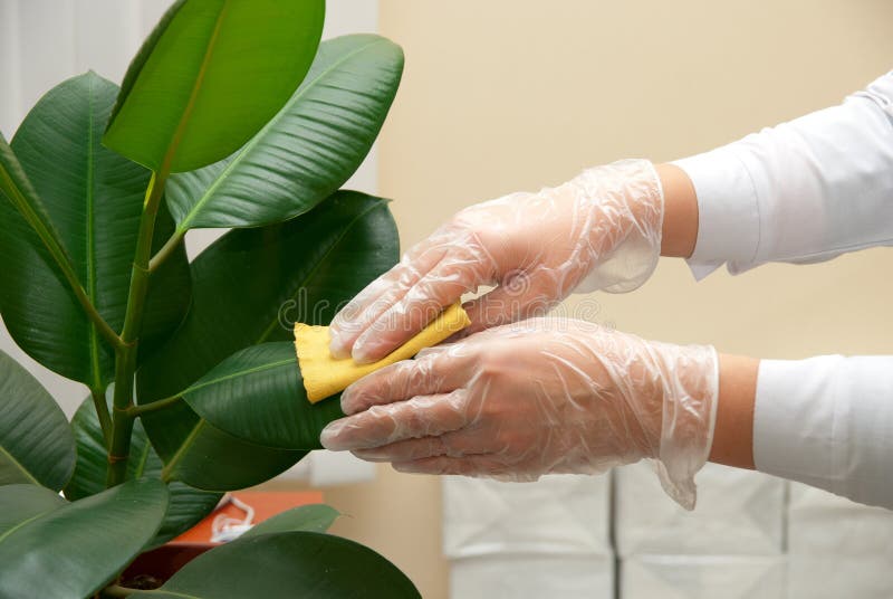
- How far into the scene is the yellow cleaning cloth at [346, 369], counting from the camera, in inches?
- Estimated at 26 in.
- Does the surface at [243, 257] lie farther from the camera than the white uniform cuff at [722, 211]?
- No.
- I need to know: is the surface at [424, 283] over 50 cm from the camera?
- Yes.
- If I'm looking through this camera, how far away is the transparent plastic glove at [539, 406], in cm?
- Somewhere near 71 cm.
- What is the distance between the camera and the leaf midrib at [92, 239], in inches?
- It's about 26 in away.
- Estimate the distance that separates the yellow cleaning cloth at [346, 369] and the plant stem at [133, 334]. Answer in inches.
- Best guess: 4 in.
